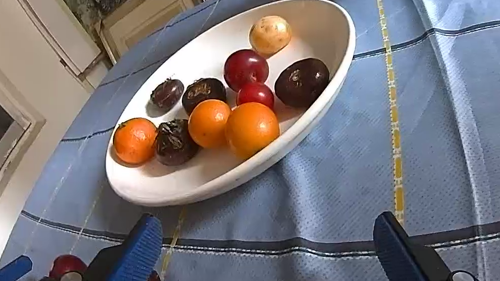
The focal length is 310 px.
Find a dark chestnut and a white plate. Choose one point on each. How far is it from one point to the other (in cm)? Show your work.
Dark chestnut: at (304, 80), depth ≈ 21.3 cm
White plate: at (321, 25), depth ≈ 27.4 cm
Difference in the image plane ≈ 6.8 cm
Depth difference = 27.4 − 21.3 = 6.1 cm
Straight-line distance = √(difference in the image plane² + depth difference²) = √(6.8² + 6.1²) = 9.1 cm
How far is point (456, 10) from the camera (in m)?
0.23
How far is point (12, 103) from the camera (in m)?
1.06
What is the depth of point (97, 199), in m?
0.31
